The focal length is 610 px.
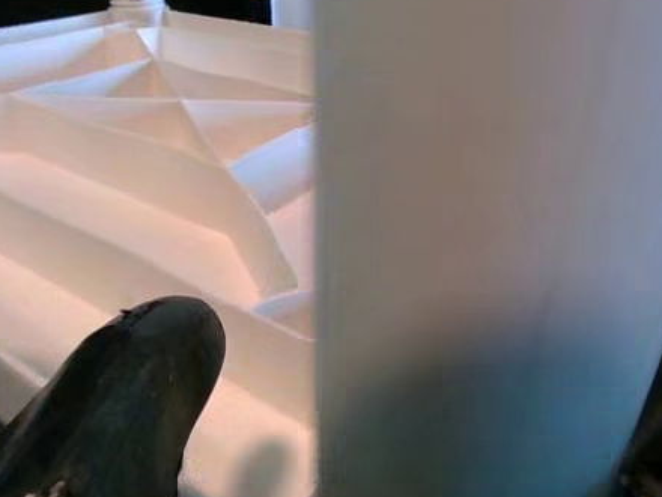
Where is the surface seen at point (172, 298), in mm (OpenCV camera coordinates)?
(-24, 8, 91)

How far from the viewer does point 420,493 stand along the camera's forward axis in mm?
65

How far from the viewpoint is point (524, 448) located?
0.204ft

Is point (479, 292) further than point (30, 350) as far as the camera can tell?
No

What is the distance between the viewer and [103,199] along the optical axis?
249mm

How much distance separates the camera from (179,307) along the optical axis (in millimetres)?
88

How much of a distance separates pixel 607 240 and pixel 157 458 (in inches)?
2.17

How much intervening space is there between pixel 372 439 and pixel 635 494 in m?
0.032

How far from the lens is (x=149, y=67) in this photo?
1.207ft

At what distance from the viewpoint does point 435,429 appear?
0.201 feet

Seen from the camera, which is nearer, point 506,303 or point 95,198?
point 506,303

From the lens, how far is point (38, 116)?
28.7 centimetres

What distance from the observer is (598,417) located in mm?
64

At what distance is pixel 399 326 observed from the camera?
0.197ft

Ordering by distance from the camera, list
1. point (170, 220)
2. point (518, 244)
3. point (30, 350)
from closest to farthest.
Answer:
point (518, 244) < point (30, 350) < point (170, 220)

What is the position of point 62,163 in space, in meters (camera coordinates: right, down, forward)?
(-0.120, -0.038, 0.275)

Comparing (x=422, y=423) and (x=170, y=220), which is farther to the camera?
(x=170, y=220)

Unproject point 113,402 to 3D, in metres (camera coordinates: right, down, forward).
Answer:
(-0.024, 0.017, 0.067)

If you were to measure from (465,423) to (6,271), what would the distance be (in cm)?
18.4

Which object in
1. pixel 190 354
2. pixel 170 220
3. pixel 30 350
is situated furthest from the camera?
pixel 170 220
